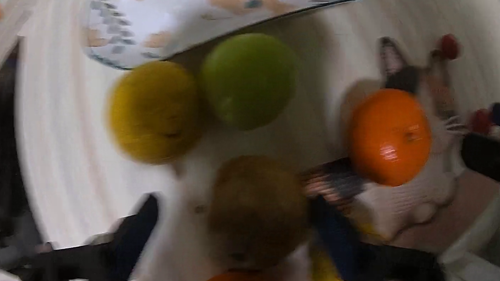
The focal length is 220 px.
Horizontal move in the image needed to bring the green apple near (249, 74) to the orange near (388, 128): right.
In this shot, the vertical image direction of the green apple near (249, 74) with respect to the orange near (388, 128) is up.
